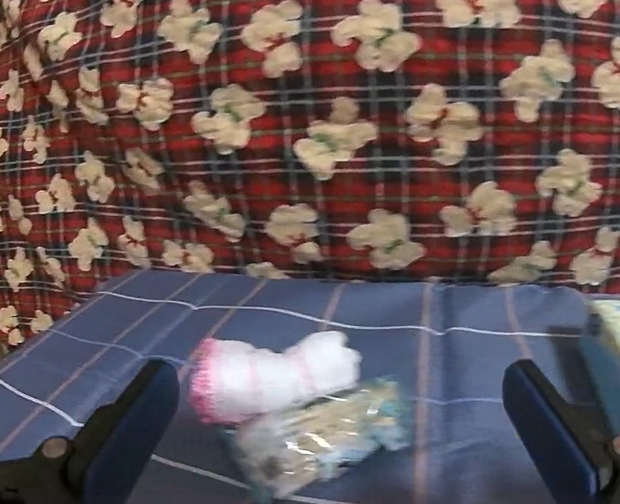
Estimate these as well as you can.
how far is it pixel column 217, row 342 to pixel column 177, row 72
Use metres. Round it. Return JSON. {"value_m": 0.28}
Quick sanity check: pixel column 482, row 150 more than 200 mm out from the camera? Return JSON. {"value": true}
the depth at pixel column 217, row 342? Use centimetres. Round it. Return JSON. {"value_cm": 23}
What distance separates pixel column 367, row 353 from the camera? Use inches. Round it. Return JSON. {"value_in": 12}
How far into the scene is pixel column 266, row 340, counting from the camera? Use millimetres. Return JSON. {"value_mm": 321}
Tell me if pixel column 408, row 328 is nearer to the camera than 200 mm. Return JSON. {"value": false}
